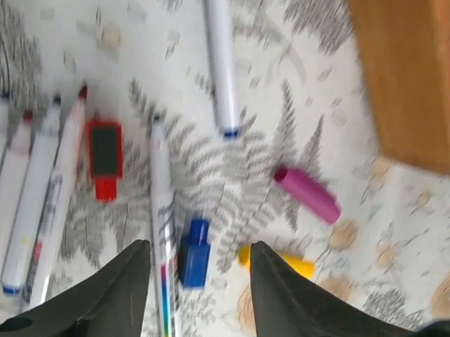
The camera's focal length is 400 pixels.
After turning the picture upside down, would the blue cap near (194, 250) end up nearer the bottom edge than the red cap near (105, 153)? no
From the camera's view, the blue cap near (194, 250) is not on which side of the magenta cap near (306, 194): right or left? right
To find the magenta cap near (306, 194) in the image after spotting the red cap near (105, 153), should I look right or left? right
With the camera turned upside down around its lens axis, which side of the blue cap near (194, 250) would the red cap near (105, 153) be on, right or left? right
